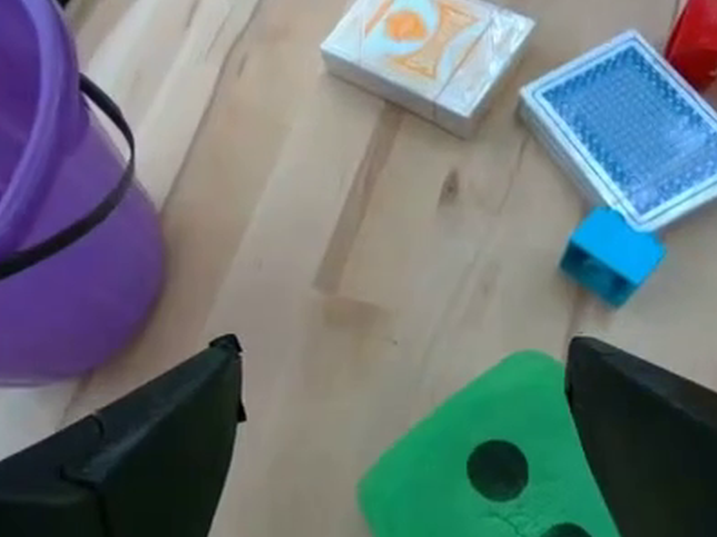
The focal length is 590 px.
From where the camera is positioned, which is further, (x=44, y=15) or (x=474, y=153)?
(x=474, y=153)

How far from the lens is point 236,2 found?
0.353 m

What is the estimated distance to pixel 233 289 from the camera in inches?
11.27

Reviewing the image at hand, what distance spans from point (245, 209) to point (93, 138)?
4.08 inches

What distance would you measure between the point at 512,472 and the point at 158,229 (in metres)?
0.198

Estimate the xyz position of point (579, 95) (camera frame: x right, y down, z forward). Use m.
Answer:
(0.103, -0.081, 0.272)

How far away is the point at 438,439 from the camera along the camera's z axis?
0.173 metres

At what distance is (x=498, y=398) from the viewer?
174mm

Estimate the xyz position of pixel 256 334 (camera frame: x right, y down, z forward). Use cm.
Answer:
(-4.8, 3.1, 27.6)

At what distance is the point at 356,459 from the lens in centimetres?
24.9

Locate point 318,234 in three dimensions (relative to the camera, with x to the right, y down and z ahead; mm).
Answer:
(-20, -16, 289)

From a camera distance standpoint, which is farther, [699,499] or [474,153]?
[474,153]

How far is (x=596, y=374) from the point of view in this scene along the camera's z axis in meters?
0.096

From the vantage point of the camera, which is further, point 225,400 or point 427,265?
point 427,265

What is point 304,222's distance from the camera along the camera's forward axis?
293 mm

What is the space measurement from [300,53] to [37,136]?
7.71 inches

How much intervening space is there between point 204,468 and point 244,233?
0.719ft

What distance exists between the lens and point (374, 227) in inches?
11.25

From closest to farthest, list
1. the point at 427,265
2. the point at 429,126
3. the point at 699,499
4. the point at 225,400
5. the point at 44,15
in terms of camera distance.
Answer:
1. the point at 699,499
2. the point at 225,400
3. the point at 44,15
4. the point at 427,265
5. the point at 429,126

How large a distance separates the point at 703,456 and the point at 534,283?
0.195m

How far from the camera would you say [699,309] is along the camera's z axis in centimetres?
24.8

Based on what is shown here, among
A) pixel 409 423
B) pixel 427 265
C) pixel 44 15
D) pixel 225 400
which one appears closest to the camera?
pixel 225 400

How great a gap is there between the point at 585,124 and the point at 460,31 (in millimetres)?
80
